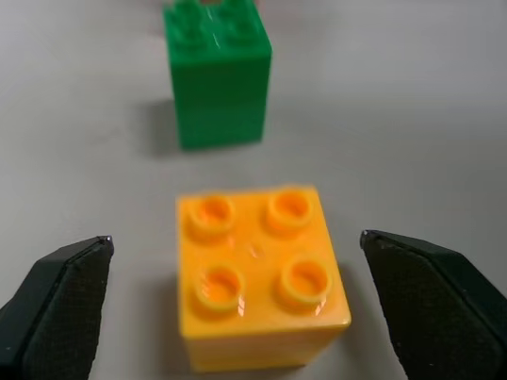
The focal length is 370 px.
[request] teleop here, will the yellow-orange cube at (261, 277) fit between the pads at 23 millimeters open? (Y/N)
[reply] N.
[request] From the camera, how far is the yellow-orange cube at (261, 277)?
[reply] The depth is 3.1 inches.
